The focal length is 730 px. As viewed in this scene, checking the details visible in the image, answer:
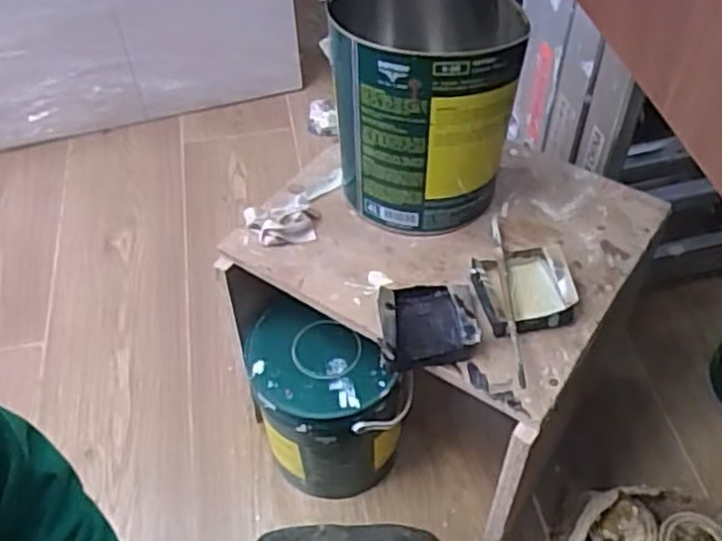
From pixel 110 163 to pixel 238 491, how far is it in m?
0.643

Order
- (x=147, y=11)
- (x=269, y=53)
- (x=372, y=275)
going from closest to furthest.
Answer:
1. (x=372, y=275)
2. (x=147, y=11)
3. (x=269, y=53)

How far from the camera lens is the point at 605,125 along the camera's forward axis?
77.3cm

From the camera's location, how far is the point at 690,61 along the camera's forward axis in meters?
0.387

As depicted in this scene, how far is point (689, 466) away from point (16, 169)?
1.104 m

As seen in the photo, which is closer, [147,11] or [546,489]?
[546,489]

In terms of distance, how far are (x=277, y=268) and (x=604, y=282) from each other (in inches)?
12.10

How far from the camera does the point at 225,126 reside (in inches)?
51.05

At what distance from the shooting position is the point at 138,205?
3.890 feet

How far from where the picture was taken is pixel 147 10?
1145 millimetres

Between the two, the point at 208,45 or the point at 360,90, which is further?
the point at 208,45

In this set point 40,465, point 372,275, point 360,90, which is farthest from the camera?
point 372,275

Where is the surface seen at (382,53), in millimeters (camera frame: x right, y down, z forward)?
(17, -173, 575)

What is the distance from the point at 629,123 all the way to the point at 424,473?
46.9 cm

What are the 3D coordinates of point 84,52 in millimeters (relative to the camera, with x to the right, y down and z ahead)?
(-440, -348, 1154)

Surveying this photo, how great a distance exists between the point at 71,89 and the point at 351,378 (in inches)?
29.66

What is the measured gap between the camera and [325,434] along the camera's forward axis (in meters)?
0.745

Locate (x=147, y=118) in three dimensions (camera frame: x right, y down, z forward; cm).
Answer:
(-37.6, -26.8, 127.4)

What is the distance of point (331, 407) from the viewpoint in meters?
0.729

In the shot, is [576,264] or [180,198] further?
[180,198]

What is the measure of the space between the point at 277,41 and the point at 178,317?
525 millimetres

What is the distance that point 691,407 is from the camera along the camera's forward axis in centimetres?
92.8

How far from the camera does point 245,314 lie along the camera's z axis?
805 mm
